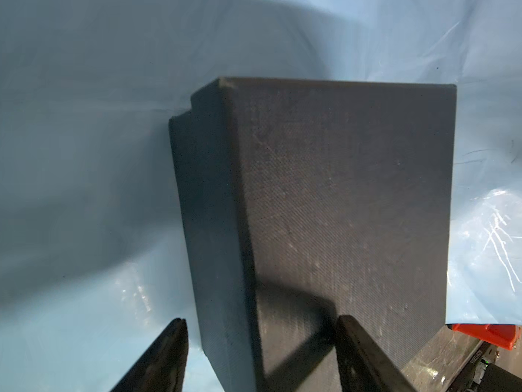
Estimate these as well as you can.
[INFO] the paper at (41, 154) lateral position vs fingertips: left: 3.4 inches
[INFO] wrist-cam vertical offset from the tool axis to the paper at (41, 154): up: 2.2 inches
[INFO] sensor-to-paper at (41, 154) distance: 3.8 inches
[INFO] the box at (330, 193) L-R distance from jaws: right: 0.9 inches
[INFO] remaining fingertip advance to the box at (330, 193): 0.6 inches
